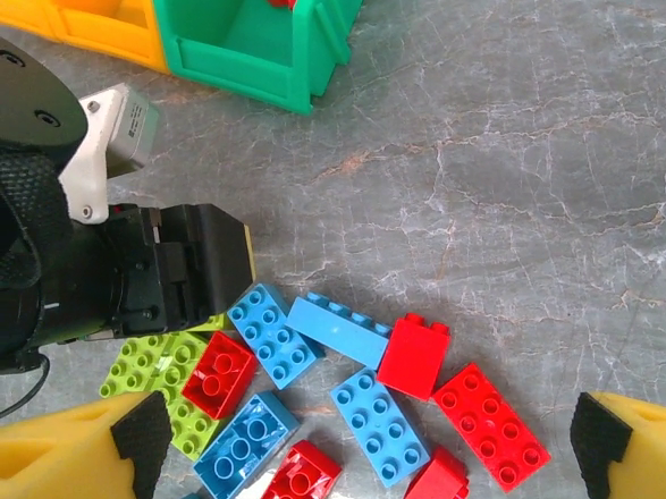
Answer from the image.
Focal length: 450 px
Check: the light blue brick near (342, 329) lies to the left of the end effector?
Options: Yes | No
Yes
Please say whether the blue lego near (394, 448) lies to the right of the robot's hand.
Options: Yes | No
Yes
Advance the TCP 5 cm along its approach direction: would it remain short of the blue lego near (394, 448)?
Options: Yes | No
Yes
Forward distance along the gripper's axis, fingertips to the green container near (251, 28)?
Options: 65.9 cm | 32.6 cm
32.6 cm
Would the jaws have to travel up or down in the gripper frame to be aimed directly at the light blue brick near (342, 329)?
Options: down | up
down
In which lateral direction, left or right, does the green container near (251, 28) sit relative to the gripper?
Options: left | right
left
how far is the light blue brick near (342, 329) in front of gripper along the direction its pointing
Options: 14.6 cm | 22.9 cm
14.6 cm
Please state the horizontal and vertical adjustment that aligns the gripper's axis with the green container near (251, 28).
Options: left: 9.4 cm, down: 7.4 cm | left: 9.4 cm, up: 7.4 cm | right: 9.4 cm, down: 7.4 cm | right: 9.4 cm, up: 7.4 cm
left: 9.4 cm, up: 7.4 cm
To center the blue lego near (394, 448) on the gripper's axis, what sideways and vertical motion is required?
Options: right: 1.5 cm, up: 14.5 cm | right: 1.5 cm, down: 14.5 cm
right: 1.5 cm, down: 14.5 cm
